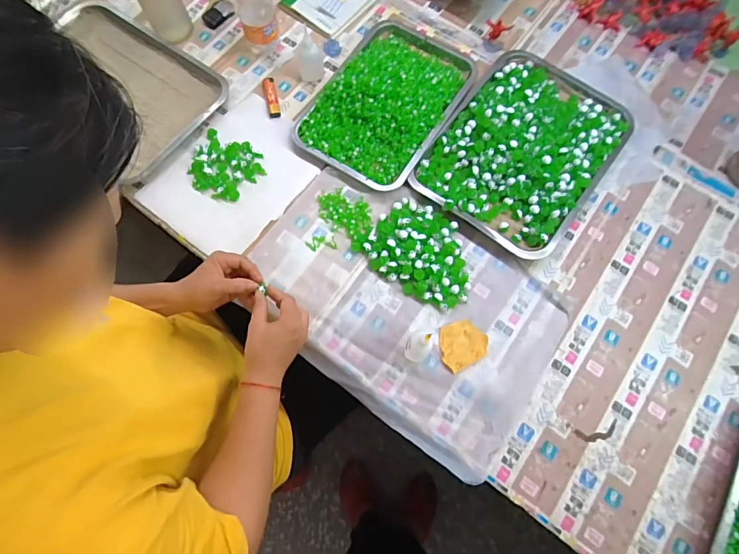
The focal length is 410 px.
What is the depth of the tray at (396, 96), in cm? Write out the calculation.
Opposite edges: (429, 39), (337, 169)
Real size ≈ 26.7 cm
Apparent size = √((429 − 337)² + (169 − 39)²) = 159 px
Depth = focal length × real size / apparent size = 410 × 26.7 / 159 = 68.8 cm
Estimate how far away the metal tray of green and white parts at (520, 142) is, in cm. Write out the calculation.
Opposite edges: (574, 76), (471, 225)
Real size ≈ 29.0 cm
Apparent size = √((574 − 471)² + (225 − 76)²) = 181 px
Depth = focal length × real size / apparent size = 410 × 29.0 / 181 = 65.7 cm
